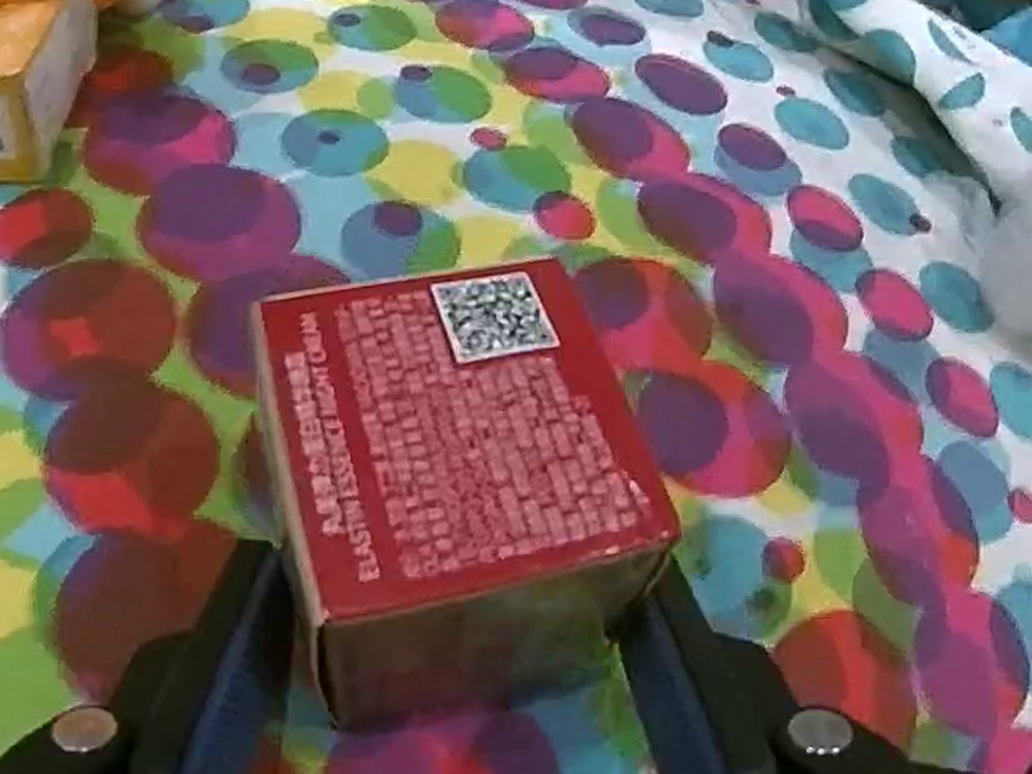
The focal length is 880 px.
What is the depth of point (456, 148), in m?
0.200
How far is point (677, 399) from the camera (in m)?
0.163
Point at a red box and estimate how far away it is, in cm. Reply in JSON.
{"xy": [465, 468], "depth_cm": 9.7}
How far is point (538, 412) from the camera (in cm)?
10.2
